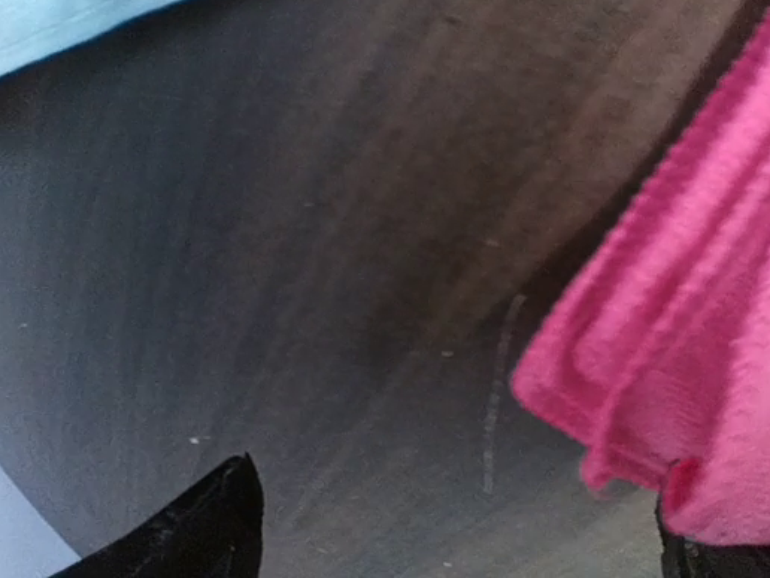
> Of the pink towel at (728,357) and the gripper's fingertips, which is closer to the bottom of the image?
The gripper's fingertips are nearer the bottom of the image than the pink towel at (728,357).
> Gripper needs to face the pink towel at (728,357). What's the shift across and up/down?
Adjust 45 mm to the right and 37 mm up.
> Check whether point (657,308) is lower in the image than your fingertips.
No.
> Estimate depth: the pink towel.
Estimated at 74 mm.
